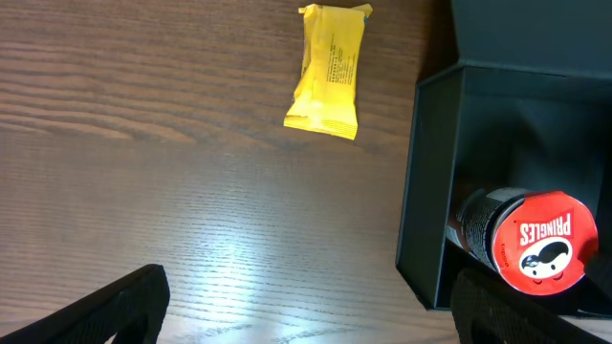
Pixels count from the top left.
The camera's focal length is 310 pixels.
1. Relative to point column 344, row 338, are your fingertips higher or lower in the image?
higher
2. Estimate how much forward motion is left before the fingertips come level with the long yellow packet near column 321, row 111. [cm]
20
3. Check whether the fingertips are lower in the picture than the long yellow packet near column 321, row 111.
yes
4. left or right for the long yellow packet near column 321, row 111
right
